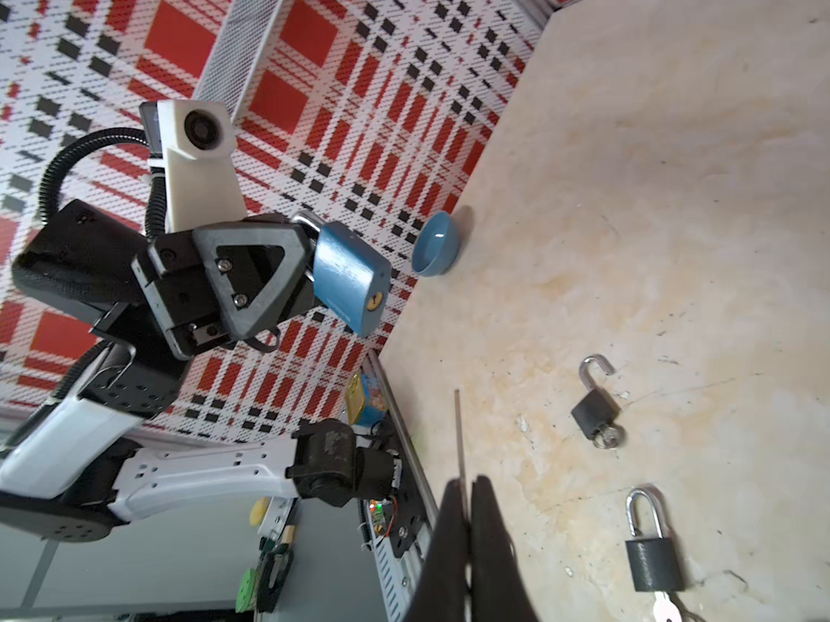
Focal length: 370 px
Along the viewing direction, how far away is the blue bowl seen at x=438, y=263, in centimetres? 62.6 cm or so.
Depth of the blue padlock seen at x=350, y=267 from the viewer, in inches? Maybe 7.0 in.
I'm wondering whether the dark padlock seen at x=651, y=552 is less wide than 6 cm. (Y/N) Y.
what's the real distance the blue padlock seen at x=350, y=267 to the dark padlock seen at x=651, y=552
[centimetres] It's about 26.4 cm.
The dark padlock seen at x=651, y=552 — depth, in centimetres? The dark padlock seen at x=651, y=552 sits about 25.2 cm away.
